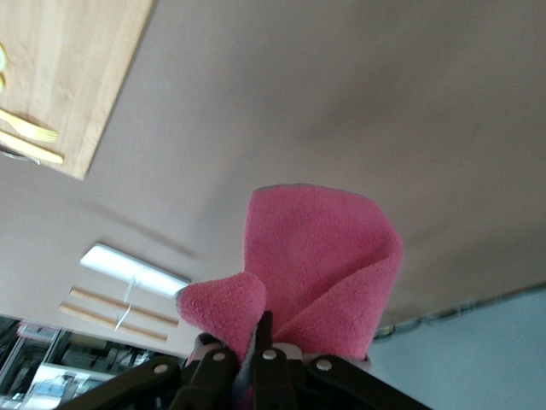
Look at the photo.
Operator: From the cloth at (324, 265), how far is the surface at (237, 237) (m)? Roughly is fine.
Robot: 0.47 m
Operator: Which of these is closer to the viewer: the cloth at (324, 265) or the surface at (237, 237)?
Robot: The cloth at (324, 265)
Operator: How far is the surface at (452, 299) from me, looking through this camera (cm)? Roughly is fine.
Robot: 78 cm
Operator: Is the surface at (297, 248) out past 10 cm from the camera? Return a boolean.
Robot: True
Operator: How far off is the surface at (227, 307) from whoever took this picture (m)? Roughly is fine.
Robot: 0.13 m
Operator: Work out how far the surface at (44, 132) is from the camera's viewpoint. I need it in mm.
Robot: 449 mm
